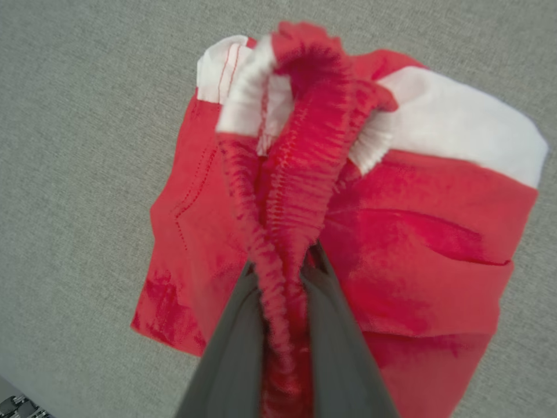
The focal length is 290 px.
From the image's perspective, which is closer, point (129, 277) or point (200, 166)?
point (200, 166)

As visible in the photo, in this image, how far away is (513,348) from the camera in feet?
0.478

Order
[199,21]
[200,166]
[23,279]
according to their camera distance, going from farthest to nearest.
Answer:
1. [23,279]
2. [199,21]
3. [200,166]

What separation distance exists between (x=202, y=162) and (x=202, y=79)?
46 millimetres

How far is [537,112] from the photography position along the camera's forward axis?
146mm

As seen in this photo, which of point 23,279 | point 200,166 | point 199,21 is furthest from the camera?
point 23,279

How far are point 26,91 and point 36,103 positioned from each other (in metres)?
0.013

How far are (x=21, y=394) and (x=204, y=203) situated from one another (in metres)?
0.232

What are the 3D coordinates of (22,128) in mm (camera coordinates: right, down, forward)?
(-169, -54, 179)

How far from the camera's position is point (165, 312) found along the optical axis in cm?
15.9

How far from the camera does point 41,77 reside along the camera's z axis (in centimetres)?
17.7

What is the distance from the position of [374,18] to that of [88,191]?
0.197 meters

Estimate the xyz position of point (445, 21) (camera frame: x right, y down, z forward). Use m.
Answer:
(0.091, -0.102, 0.153)

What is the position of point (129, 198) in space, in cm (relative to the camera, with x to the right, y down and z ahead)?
(-9.0, -0.6, 17.0)

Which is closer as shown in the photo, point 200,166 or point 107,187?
point 200,166

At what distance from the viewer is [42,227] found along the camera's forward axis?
7.08 inches

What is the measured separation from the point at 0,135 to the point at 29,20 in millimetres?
80

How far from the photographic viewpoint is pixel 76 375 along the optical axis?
7.40 inches

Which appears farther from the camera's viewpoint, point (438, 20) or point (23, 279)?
point (23, 279)

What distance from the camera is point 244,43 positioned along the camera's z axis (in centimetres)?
15.4

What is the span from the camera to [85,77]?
0.172 metres

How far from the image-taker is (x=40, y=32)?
17.8 cm

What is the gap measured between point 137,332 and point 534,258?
0.221 metres
